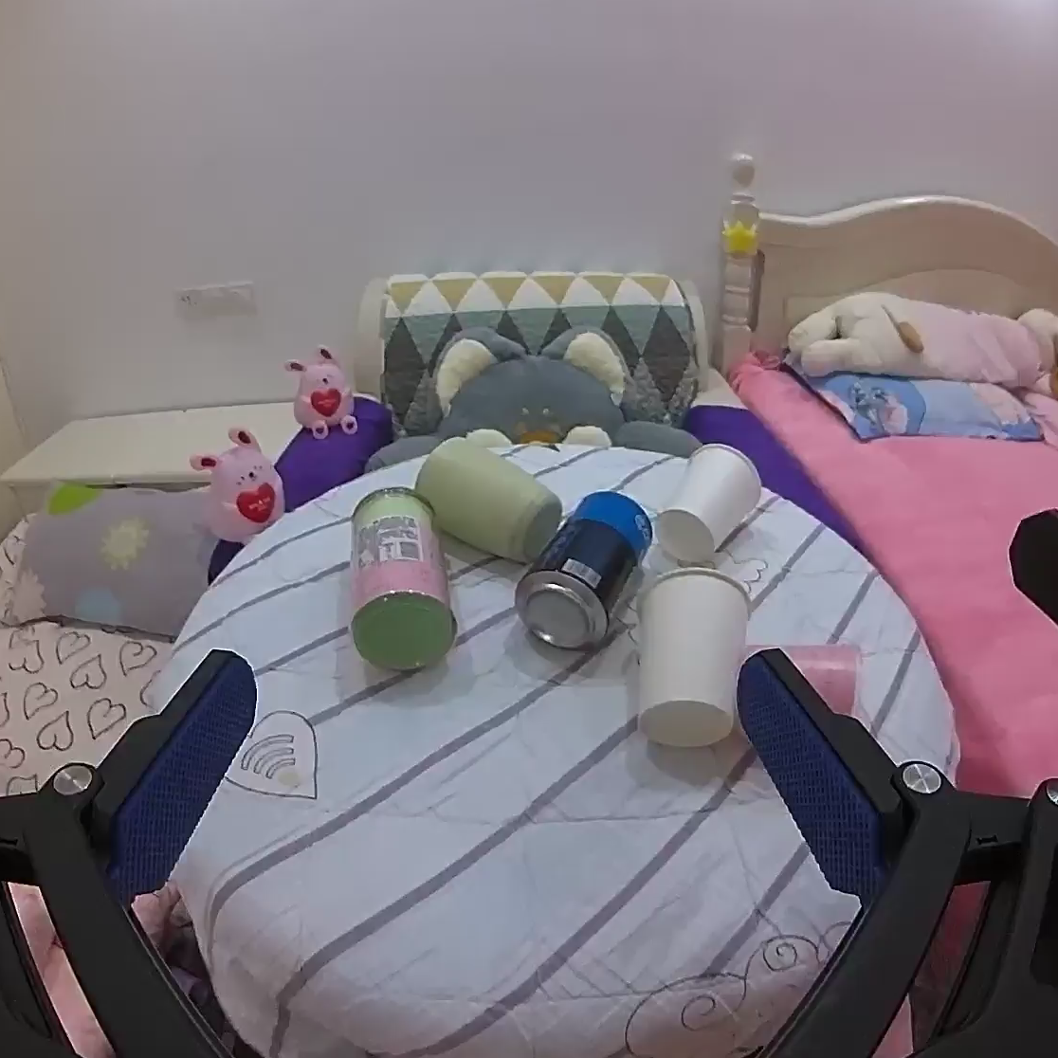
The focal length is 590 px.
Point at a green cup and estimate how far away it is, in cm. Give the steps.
Location: (486, 498)
Opposite edges: (456, 540), (516, 464)
Size in the image = sqrt((516 - 456)^2 + (540 - 464)^2) = 97 px
Real size: about 7.8 cm
Depth = focal length * real size / size in the image = 590 * 7.8 / 97 = 47.4 cm
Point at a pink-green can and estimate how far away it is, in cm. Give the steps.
Location: (401, 578)
Opposite edges: (351, 580), (448, 580)
Size in the image = 448 - 351 = 97 px
Real size: about 6.2 cm
Depth = focal length * real size / size in the image = 590 * 6.2 / 97 = 37.7 cm
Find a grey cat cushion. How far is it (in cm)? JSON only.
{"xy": [529, 403], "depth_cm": 107.7}
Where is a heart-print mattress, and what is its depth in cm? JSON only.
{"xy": [22, 686], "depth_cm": 81.6}
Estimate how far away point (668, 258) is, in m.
1.262
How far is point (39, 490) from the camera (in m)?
1.216
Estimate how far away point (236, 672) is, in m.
0.101
